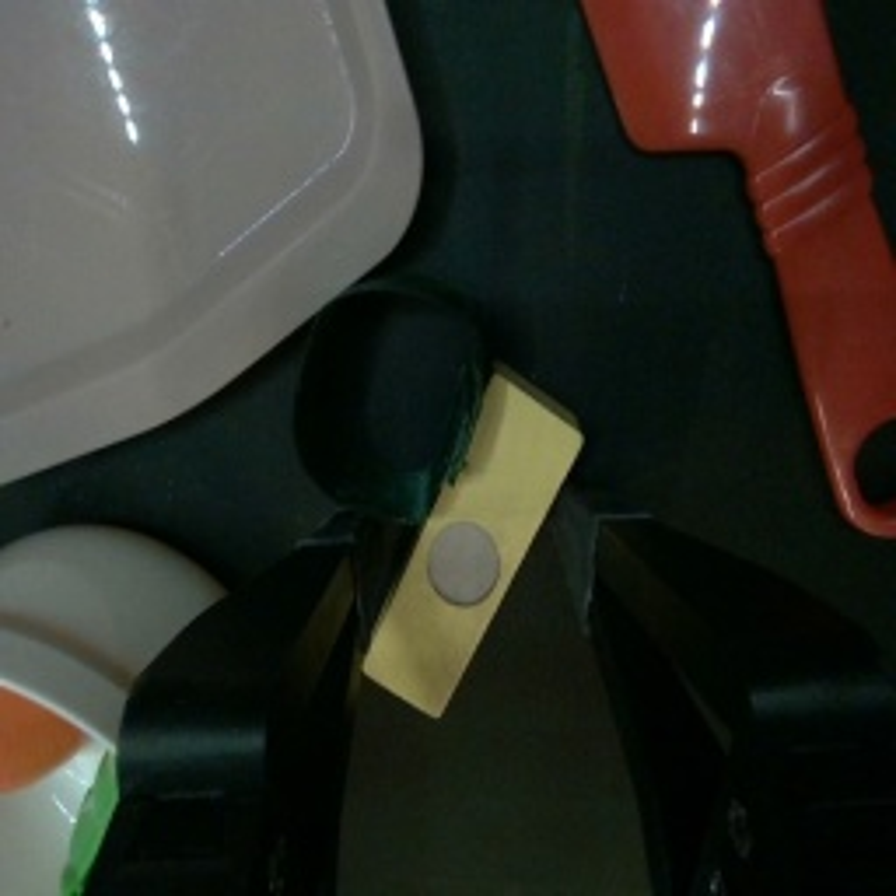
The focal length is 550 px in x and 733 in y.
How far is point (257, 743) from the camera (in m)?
0.069
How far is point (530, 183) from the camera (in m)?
0.132
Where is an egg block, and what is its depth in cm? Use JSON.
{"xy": [481, 533], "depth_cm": 14.1}
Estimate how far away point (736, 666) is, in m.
0.072
